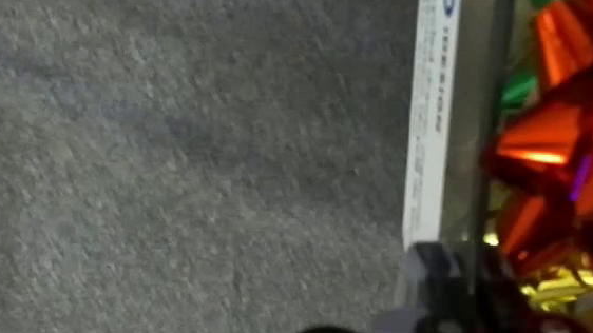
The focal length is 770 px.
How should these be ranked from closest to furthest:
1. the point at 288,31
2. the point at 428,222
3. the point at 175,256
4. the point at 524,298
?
the point at 524,298 → the point at 428,222 → the point at 288,31 → the point at 175,256

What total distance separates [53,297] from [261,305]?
71mm

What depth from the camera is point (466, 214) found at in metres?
0.158

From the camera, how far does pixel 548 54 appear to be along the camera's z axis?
6.17 inches

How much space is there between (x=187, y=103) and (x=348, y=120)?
50 millimetres

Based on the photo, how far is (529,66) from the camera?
0.530 ft

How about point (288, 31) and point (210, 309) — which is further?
point (210, 309)

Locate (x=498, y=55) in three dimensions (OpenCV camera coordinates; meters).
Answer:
(0.041, -0.022, 0.156)

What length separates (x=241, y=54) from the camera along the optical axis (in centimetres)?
23.6

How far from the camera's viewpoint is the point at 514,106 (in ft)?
0.541

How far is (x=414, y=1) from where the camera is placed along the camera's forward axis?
0.229 metres

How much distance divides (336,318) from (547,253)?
120 millimetres

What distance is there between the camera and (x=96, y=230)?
25.6 centimetres

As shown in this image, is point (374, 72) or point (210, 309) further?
point (210, 309)

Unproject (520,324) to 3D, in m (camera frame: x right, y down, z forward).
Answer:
(0.038, 0.027, 0.129)

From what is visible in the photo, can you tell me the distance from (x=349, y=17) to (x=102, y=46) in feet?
0.244

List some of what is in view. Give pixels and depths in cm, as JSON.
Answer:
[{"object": "gray tablecloth", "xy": [71, 200], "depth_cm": 25.3}]

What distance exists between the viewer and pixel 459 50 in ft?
0.518
